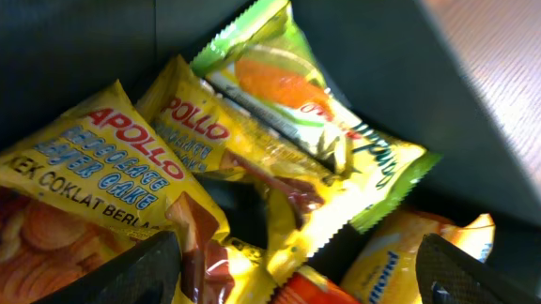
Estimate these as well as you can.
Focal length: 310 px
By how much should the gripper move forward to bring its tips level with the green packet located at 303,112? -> 0.06 m
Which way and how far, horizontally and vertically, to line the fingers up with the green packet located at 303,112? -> right by 0.00 m, up by 0.02 m
